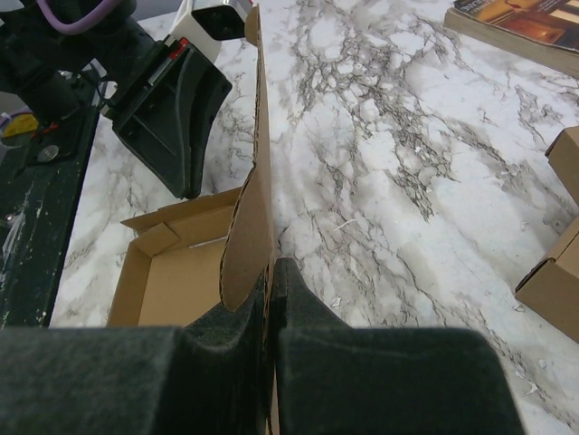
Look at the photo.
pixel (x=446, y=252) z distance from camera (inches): 12.4
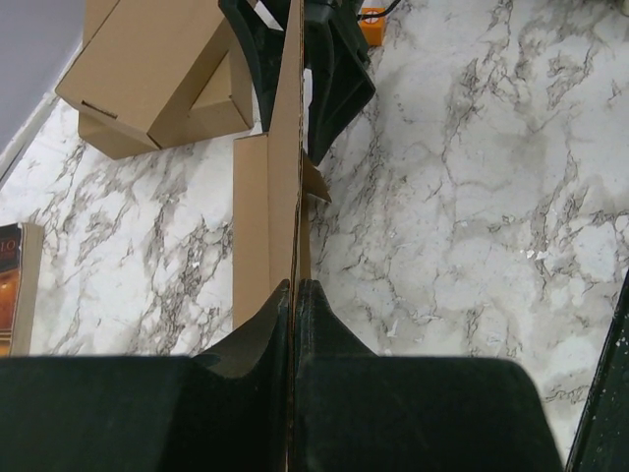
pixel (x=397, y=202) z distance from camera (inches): 16.1
